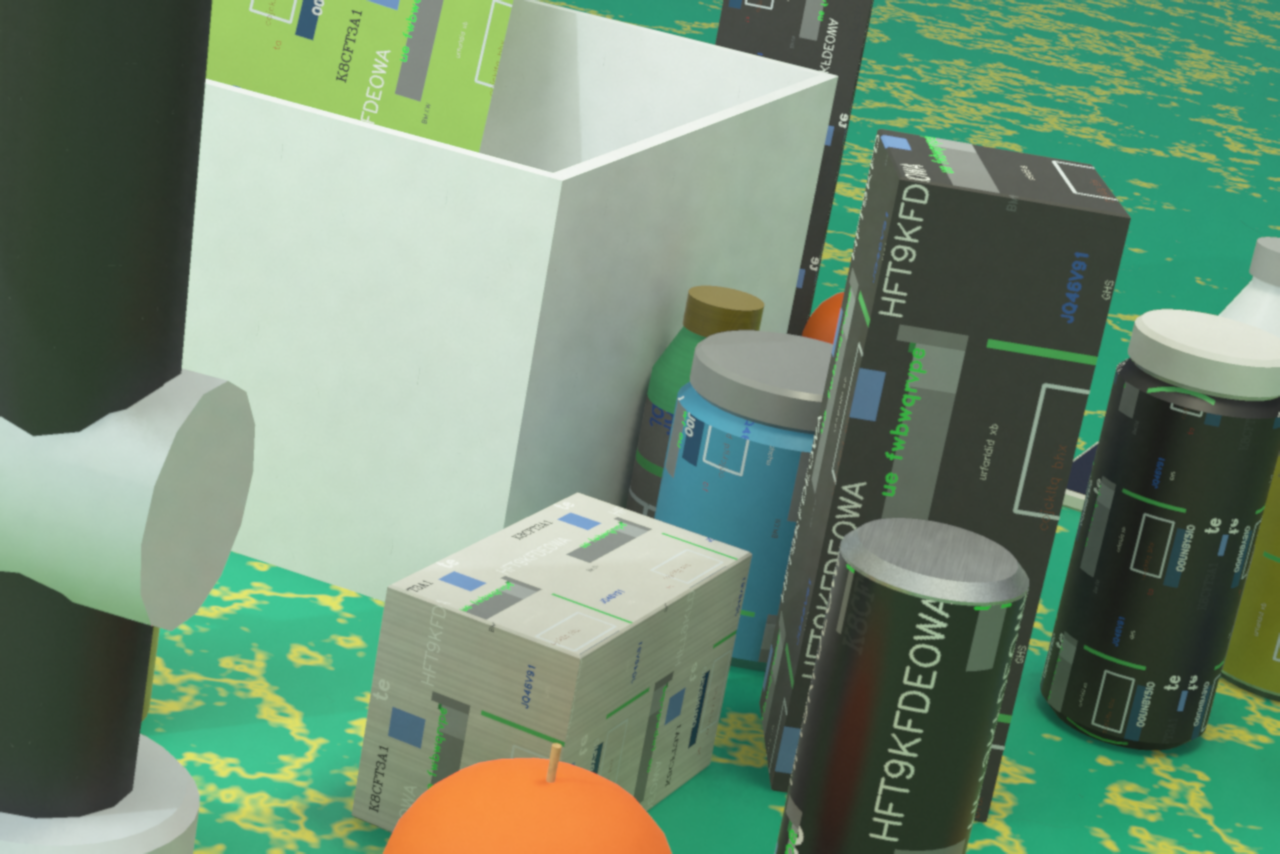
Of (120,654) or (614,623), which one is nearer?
(120,654)

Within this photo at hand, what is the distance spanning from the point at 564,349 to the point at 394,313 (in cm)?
6.2

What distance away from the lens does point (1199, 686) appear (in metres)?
0.980

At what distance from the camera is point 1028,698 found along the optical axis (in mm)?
1015

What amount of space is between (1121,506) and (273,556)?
309 millimetres

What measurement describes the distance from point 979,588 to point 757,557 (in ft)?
0.804

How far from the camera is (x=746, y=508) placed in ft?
3.185

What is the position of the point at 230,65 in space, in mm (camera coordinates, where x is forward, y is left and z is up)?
(1138, 170, 150)

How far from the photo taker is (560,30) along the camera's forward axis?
1.236m

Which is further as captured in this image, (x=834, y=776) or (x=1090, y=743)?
(x=1090, y=743)

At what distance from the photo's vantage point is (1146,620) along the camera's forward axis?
3.170 ft

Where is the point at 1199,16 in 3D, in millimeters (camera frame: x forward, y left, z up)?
(2781, -569, 418)

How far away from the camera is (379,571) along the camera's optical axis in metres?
0.994

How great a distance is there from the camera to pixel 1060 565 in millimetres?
1159

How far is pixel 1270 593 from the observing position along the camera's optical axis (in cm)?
104.3

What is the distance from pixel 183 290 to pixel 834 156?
2.086 ft

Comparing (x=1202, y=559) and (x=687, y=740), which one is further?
(x=1202, y=559)
